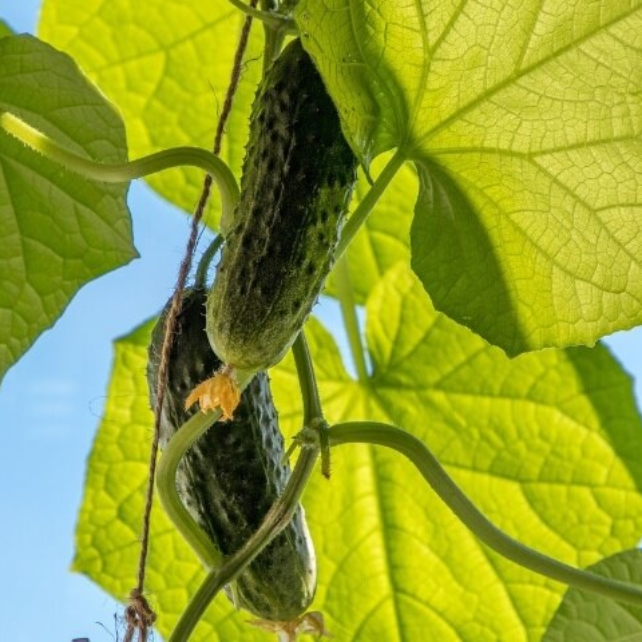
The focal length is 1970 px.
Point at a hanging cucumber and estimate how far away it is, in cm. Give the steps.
Pixel: (280, 222)
Endpoints: (229, 412), (309, 56)
Apparent size = √((309 − 229)² + (412 − 56)²) = 365 px
Actual size ≈ 10.3 cm
Distance from the camera = focal length × actual size ÷ apparent size = 1970 × 10.3 ÷ 365 = 55.6 cm
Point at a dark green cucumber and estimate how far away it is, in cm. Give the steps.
Pixel: (234, 471)
Endpoints: (167, 305), (290, 618)
Apparent size = √((290 − 167)² + (618 − 305)²) = 336 px
Actual size ≈ 10.2 cm
Distance from the camera = focal length × actual size ÷ apparent size = 1970 × 10.2 ÷ 336 = 59.8 cm
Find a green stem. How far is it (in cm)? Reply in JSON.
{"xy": [506, 542], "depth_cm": 57.7}
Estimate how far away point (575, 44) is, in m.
0.572
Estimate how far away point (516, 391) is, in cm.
76.3
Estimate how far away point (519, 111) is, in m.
0.585
